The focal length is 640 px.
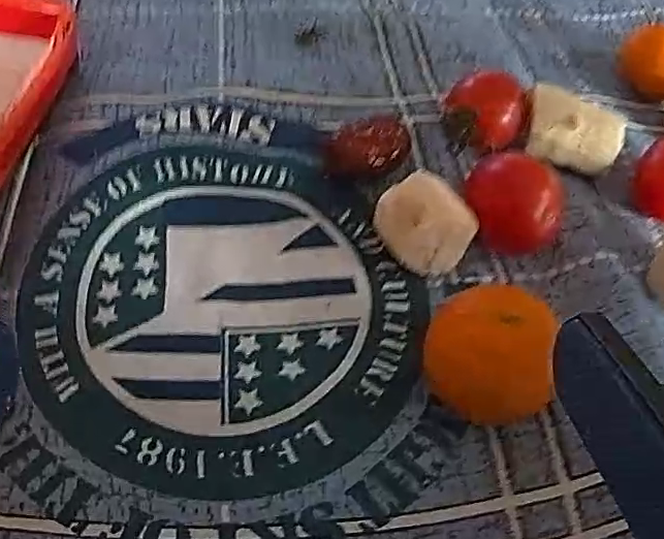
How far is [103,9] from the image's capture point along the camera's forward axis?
0.845 feet

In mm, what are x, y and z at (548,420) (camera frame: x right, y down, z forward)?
(58, 43, 162)

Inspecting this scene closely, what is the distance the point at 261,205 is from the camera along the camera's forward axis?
199mm

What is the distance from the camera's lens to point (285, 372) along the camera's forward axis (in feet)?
0.547

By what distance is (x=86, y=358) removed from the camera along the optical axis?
0.160 m

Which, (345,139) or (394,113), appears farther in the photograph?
(394,113)

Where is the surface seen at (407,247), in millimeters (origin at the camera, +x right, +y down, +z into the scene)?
(21, -6, 180)

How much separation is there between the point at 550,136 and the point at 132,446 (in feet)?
0.532

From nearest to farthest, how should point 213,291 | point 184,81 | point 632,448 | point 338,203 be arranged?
point 632,448 < point 213,291 < point 338,203 < point 184,81

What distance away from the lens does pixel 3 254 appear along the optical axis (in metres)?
0.174

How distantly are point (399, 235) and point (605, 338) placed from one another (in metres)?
0.087

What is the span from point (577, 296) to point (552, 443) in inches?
1.96

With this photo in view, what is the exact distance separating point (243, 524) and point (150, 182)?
11.0 centimetres

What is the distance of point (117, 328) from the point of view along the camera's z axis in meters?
0.167

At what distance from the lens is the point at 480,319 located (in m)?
0.149

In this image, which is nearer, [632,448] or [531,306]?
[632,448]

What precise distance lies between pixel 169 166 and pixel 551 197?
4.77 inches

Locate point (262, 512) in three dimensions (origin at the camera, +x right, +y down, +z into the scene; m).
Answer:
(-0.015, 0.059, 0.144)

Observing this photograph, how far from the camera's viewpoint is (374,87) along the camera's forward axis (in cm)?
24.0

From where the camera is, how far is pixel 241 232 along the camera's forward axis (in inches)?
7.55

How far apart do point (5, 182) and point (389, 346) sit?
0.133 m

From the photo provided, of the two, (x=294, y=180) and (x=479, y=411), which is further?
(x=294, y=180)

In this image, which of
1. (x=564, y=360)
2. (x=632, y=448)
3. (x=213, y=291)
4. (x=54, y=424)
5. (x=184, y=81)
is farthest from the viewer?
(x=184, y=81)
